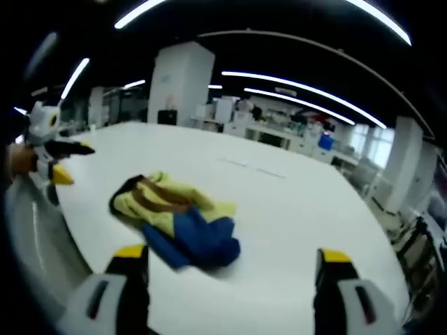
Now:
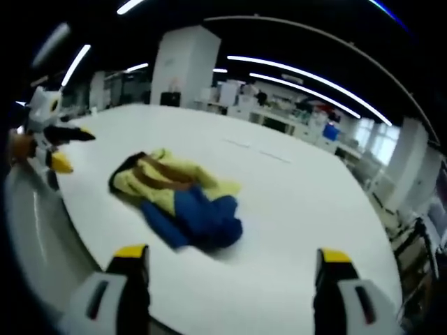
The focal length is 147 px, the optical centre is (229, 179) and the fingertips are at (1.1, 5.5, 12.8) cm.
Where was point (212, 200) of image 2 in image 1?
[209, 222]
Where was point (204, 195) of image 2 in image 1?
[201, 217]
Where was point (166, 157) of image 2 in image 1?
[163, 180]
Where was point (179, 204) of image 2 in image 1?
[178, 226]
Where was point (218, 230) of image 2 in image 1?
[217, 252]
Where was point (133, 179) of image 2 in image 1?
[133, 202]
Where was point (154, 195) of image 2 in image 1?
[154, 218]
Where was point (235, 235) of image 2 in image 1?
[233, 255]
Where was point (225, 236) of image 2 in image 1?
[223, 256]
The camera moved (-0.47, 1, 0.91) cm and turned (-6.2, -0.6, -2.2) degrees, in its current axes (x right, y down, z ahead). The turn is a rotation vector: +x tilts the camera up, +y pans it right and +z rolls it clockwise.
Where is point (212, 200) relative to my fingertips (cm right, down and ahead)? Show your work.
Match in image 1: (209, 222)
Lens distortion: small
Without the rotation = (209, 222) rotated by (6.2, 0.6, 2.2) degrees = (210, 204)
Shift in y = 204 - 200 = 4 px, too small to triangulate
Depth ≈ 22.2 cm
Right of the camera = (x - centre x) * depth / focal length = (212 - 229) * 22.2 / 147 = -2.6 cm
Down from the camera = (y - centre y) * depth / focal length = (200 - 179) * 22.2 / 147 = 3.2 cm
From the fingertips = (right, down, depth) - fingertips = (-2.6, 3.2, 22.2) - (1.1, 5.5, 12.8) = (-3.7, -2.3, 9.4) cm
Between the fingers? no
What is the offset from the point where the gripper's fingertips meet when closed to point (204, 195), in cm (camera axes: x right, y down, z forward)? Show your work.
Match in image 1: (201, 217)
Lens distortion: small
Without the rotation = (201, 217) rotated by (6.2, 0.6, 2.2) degrees = (202, 199)
Shift in y = 199 - 195 = 4 px, too small to triangulate
Depth ≈ 22.3 cm
Right of the camera = (x - centre x) * depth / focal length = (204 - 229) * 22.3 / 147 = -3.8 cm
Down from the camera = (y - centre y) * depth / focal length = (195 - 179) * 22.3 / 147 = 2.4 cm
From the fingertips = (right, down, depth) - fingertips = (-3.8, 2.4, 22.3) - (1.1, 5.5, 12.8) = (-4.9, -3.1, 9.5) cm
Between the fingers? no
